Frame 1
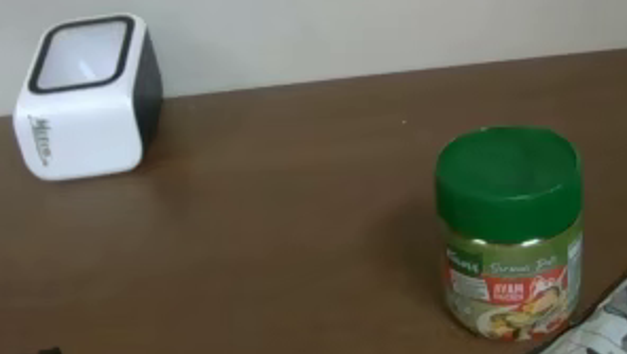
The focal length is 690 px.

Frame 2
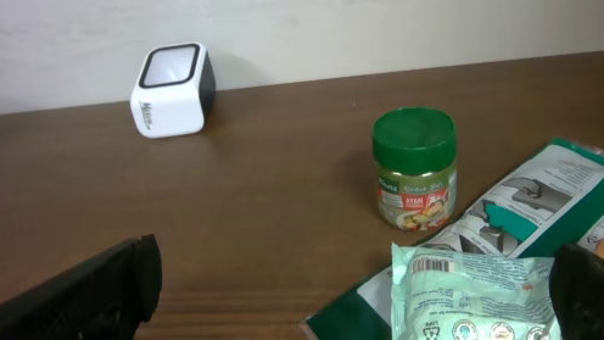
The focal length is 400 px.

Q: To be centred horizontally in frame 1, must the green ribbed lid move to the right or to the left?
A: left
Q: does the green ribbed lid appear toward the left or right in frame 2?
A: right
